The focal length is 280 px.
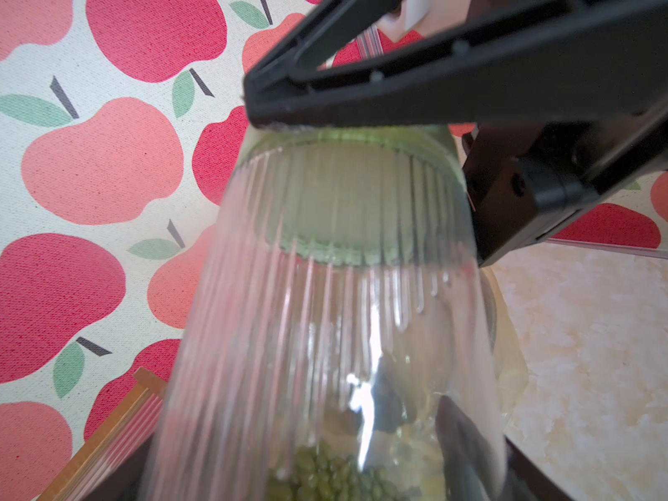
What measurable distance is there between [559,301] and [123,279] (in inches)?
26.90

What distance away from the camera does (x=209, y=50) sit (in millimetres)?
434

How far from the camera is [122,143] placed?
37.6 centimetres

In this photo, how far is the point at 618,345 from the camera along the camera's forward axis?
404 mm

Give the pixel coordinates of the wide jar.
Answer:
[320,312]

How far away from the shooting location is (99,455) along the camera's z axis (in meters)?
0.240

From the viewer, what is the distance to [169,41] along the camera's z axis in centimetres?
39.9

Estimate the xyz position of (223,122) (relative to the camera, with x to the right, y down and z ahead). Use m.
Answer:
(-0.185, -0.200, 0.461)

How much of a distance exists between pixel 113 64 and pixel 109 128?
0.260ft

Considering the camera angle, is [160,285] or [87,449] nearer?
[87,449]

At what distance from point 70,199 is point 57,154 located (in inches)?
2.04

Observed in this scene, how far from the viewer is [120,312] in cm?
39.1

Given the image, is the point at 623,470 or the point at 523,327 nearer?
the point at 623,470

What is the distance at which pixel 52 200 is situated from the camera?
33.4cm

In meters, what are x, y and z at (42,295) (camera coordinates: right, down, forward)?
(-0.360, 0.053, 0.334)

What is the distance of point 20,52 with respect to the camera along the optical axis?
0.307m

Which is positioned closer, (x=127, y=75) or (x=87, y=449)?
(x=87, y=449)

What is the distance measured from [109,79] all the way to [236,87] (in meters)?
0.178
